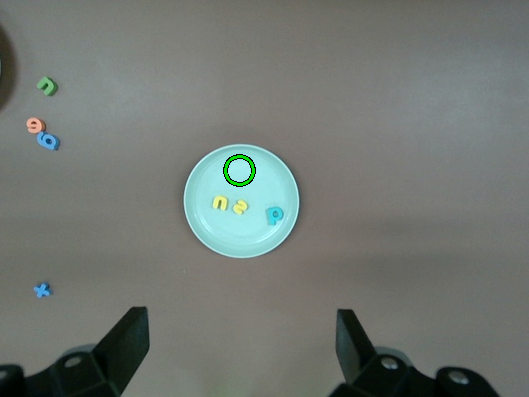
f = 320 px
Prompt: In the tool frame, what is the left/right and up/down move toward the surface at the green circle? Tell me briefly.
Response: Just 3.2 cm to the left and 6.4 cm up.

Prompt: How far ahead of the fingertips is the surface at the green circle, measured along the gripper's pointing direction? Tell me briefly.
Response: 40.7 cm forward.

